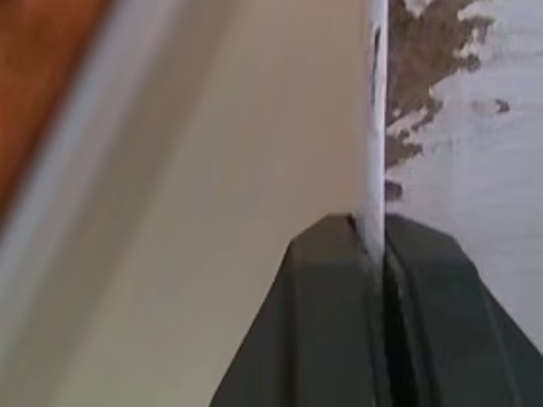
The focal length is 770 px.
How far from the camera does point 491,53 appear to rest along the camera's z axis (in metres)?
0.11

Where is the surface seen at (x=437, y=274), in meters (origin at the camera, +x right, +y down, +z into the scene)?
(0.016, 0.007, 0.075)

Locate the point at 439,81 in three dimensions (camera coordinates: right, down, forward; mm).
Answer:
(25, -18, 114)

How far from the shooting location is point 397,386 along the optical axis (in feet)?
0.23

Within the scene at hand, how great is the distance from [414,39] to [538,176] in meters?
0.03

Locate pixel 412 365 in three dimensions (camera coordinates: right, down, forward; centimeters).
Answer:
(1.2, 1.4, 6.7)

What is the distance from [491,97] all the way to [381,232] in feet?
0.13

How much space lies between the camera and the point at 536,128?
11.3 centimetres

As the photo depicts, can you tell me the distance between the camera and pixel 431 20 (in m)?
0.11

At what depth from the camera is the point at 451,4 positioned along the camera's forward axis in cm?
11.4

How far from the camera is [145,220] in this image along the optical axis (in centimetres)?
14.5

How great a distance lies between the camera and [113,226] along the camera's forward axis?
14.5 centimetres

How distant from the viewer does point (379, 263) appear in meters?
0.08

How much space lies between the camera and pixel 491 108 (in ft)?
0.37
